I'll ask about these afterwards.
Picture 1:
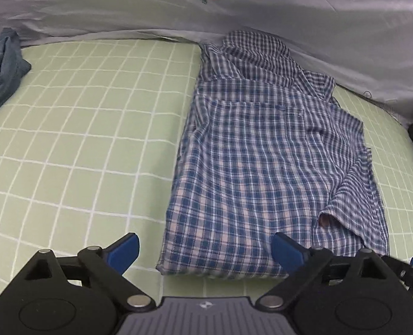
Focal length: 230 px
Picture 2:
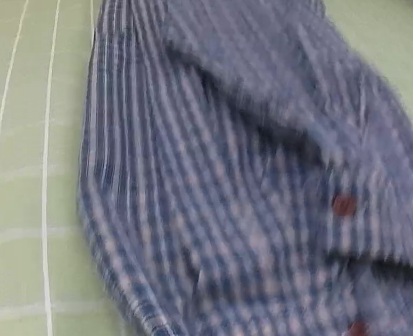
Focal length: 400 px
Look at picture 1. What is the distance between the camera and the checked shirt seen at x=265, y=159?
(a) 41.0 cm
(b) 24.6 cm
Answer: (b)
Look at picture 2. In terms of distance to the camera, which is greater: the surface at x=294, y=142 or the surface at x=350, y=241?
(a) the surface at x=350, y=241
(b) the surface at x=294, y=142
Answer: (b)
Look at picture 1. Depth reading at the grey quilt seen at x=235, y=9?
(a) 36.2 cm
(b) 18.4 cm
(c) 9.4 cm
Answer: (a)
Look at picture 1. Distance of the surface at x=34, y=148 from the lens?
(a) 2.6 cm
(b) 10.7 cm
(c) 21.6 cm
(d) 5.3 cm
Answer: (c)
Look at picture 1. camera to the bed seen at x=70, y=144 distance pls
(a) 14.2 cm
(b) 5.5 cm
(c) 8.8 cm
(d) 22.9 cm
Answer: (d)
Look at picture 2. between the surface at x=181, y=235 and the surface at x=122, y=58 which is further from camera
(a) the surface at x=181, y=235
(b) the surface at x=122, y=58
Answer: (b)
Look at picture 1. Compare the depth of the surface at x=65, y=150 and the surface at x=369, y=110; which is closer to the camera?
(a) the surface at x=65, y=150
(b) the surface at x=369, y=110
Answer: (a)
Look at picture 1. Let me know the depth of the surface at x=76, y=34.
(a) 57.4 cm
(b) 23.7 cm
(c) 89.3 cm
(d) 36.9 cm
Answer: (d)
